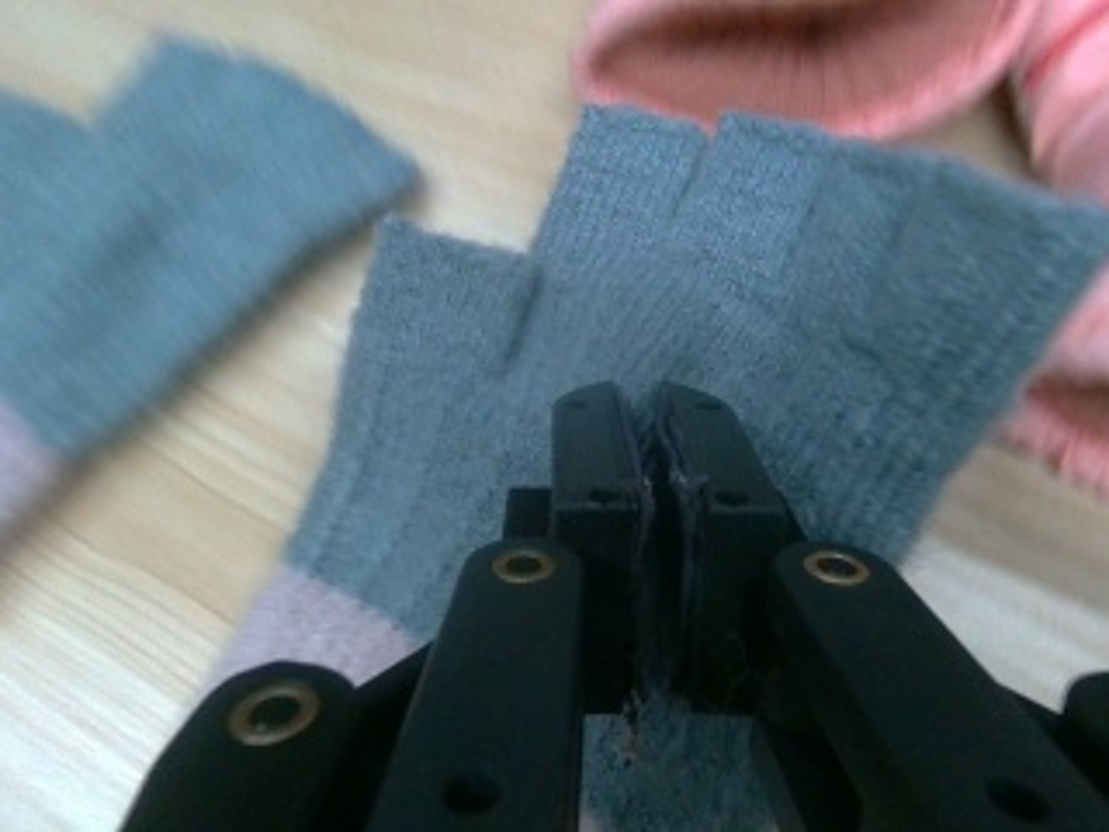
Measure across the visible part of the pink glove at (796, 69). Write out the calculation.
True size ~ 9.3 cm
Edges: (577, 69), (1003, 69)
Apparent size = 1003 - 577 = 426 px
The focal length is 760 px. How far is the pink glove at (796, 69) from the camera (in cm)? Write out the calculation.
Distance from the camera = focal length * true size / apparent size = 760 * 9.3 / 426 = 16.6 cm
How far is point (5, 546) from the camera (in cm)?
15.2
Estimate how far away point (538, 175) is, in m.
0.19
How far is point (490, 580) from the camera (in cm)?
6.9
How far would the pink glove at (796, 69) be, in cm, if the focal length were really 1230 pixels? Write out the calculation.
Distance from the camera = focal length * true size / apparent size = 1230 * 9.3 / 426 = 26.9 cm
